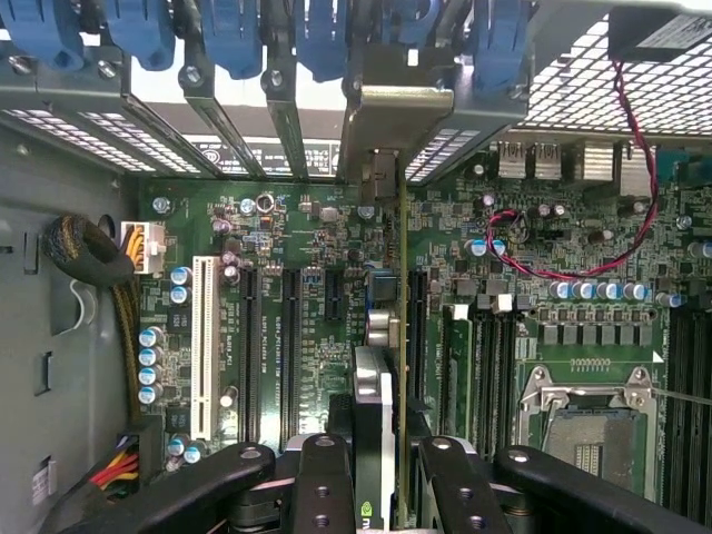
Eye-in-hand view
Q: For the log: distance between the surface at (663, 272) and the surface at (665, 265)?
A: Straight line: 0.4cm.
Q: What distance separates the surface at (480, 137) from the camera?
A: Somewhere near 13.5cm.
Q: What depth does the camera see the surface at (144, 35) at?
A: 9.4cm from the camera.
